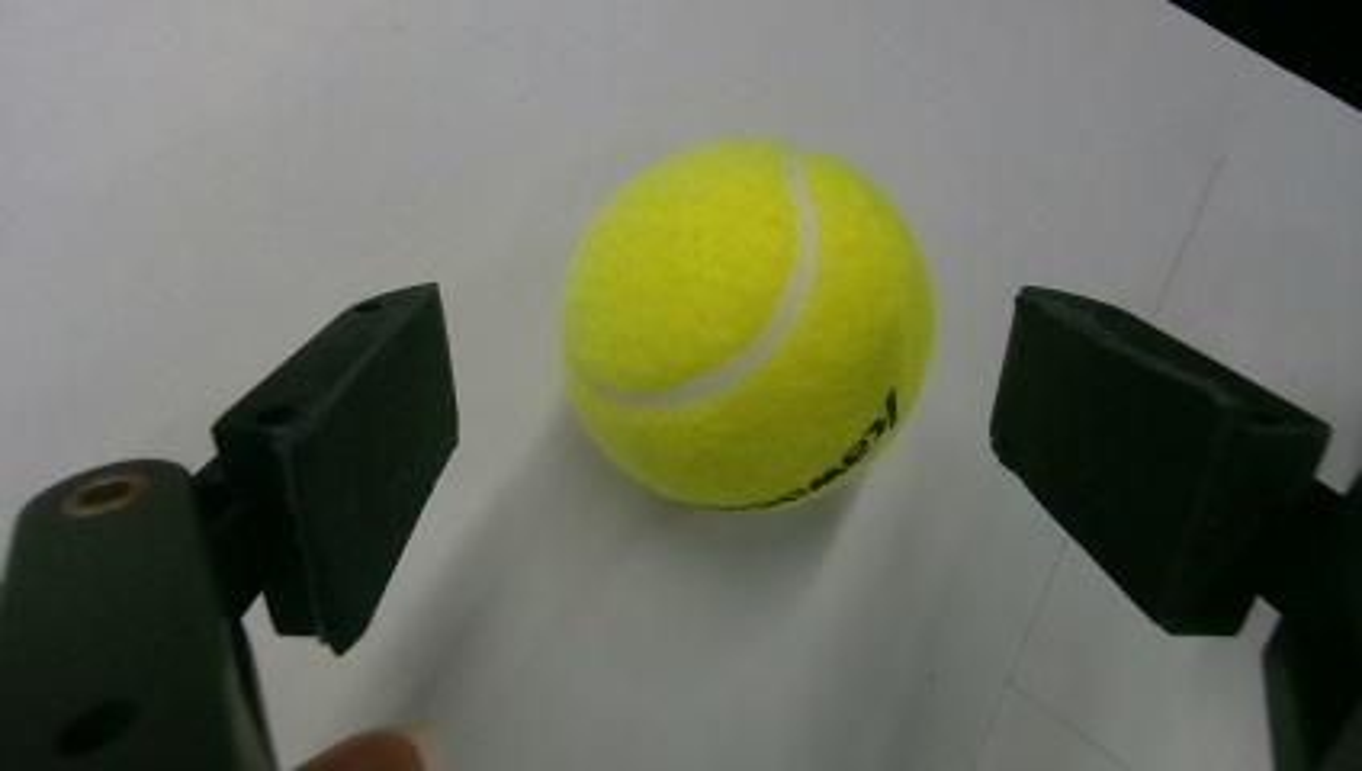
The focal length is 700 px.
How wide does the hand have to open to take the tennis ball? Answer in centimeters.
about 6.0 cm
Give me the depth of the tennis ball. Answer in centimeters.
about 9.9 cm
